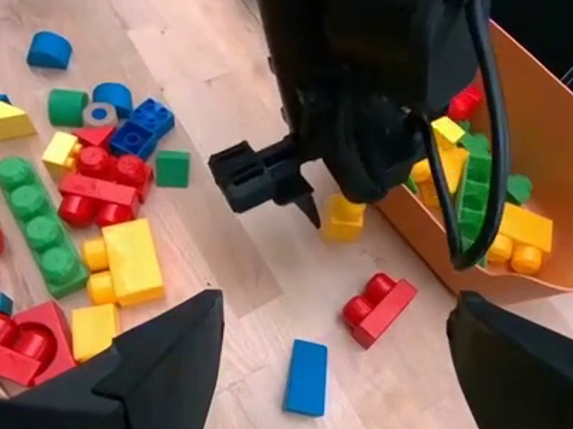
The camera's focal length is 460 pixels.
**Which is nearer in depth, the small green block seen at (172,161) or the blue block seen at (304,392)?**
The blue block

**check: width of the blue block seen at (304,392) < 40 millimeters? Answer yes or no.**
Yes

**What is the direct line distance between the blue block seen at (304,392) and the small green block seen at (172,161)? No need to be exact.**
241 millimeters

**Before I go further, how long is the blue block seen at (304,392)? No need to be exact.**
56 millimeters

